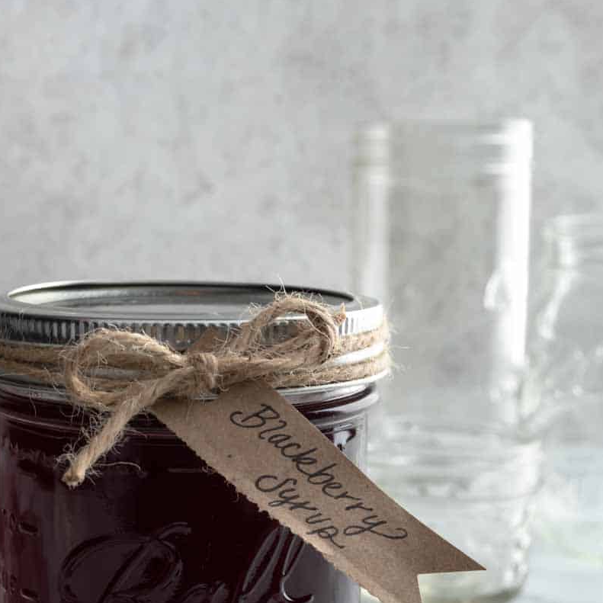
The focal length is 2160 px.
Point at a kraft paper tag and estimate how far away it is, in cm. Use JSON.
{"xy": [314, 494], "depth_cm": 45.5}
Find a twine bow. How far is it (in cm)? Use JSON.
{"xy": [194, 371], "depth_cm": 44.6}
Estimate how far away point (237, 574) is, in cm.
47.1
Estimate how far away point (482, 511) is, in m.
0.689
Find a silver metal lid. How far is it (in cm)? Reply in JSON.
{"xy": [152, 311], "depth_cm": 48.3}
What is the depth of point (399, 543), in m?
0.457
